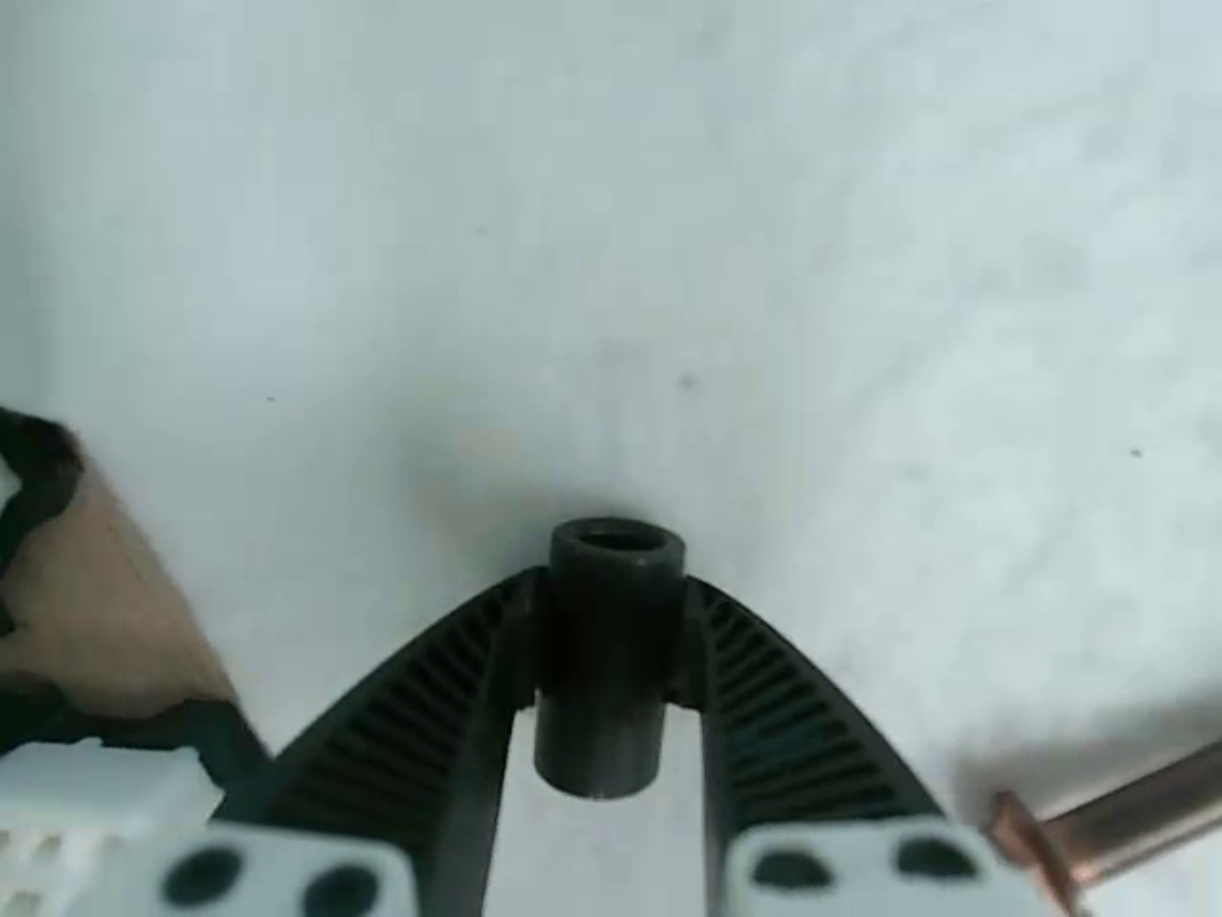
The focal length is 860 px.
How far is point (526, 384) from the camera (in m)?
0.118
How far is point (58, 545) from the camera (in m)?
0.126
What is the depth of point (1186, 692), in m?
0.125
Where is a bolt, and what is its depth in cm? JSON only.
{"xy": [1117, 824], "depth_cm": 12.2}
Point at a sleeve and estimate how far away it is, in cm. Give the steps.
Location: (611, 671)
Endpoints: (601, 799), (621, 517)
Size in pixels = sqrt((621 - 601)^2 + (799 - 517)^2) = 283 px
Actual size ≈ 3.9 cm
Depth = focal length * actual size / size in pixels = 860 * 3.9 / 283 = 11.9 cm
